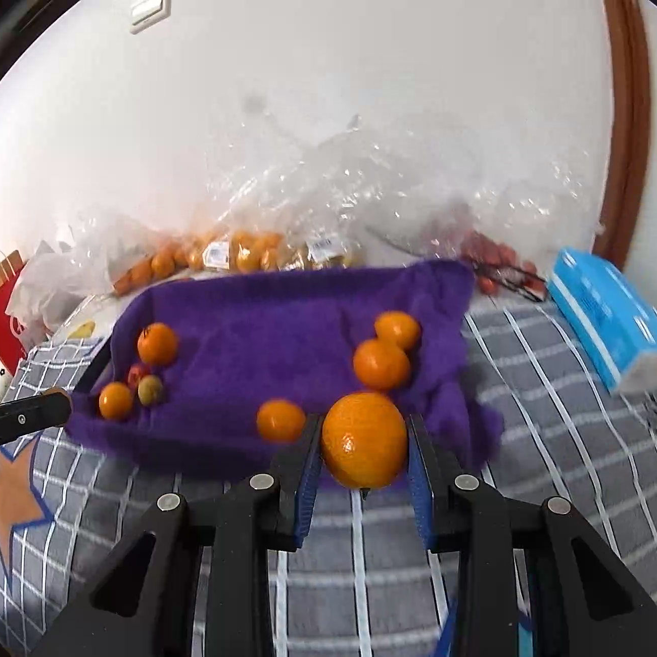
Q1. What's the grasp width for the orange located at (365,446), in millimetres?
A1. My estimate is 30 mm.

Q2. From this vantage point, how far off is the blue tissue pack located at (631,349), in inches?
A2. It's roughly 7.0 in from the lens.

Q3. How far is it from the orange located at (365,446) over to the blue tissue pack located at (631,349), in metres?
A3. The distance is about 0.226 m.

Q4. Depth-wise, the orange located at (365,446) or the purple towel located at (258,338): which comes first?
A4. Going with the orange.

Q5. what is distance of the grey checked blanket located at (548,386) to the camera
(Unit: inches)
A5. Depth: 8.7 in.

